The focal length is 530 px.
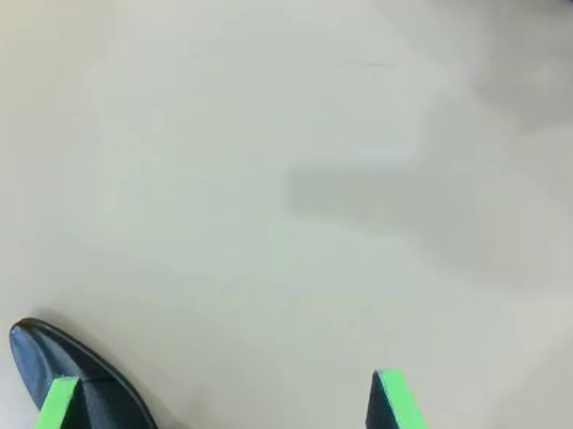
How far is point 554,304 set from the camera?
0.292m

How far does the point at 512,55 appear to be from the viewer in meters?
0.273

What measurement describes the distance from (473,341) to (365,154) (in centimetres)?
13.2

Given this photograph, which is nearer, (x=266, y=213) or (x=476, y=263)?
(x=476, y=263)

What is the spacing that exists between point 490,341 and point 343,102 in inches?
6.68

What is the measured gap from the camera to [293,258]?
0.327 metres

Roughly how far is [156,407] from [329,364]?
14.3cm

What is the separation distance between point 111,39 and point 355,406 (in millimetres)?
295

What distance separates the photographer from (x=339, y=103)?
30.2 centimetres

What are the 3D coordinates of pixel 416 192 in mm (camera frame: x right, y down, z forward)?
(76, -13, 301)

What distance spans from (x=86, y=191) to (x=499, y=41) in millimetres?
286

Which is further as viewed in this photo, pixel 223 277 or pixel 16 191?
pixel 16 191

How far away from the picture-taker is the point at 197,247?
13.45 inches

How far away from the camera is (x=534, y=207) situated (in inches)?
11.24

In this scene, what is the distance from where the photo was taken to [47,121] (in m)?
0.352

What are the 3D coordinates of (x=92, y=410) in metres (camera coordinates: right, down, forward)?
(-0.137, 0.141, 0.343)

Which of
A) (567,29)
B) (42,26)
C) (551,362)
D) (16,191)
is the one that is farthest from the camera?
(16,191)

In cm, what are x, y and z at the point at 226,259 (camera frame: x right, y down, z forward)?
(-3.9, 2.9, 33.8)

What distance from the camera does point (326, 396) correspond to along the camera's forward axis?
0.340 m

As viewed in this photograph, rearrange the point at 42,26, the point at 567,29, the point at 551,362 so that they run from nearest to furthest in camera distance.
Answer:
the point at 567,29 < the point at 551,362 < the point at 42,26

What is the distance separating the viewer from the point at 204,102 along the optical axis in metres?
0.321

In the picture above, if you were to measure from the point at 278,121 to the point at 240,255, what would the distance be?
0.289ft

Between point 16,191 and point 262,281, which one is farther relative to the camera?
point 16,191
